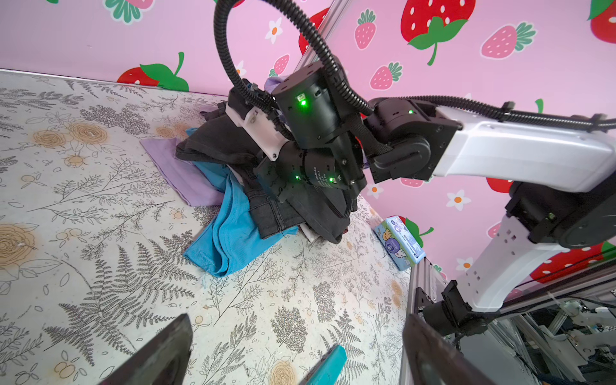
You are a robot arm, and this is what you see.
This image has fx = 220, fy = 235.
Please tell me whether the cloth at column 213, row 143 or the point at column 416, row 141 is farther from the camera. cloth at column 213, row 143
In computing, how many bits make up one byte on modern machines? Eight bits
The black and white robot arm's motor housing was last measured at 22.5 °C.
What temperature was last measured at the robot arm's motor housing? 22.5 °C
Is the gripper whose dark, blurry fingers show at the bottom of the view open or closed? The gripper is open, with its fingers spread apart.
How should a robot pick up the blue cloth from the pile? Pinch a loose fold and lift slowly
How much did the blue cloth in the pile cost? I can't tell the cloth's price from a photo.
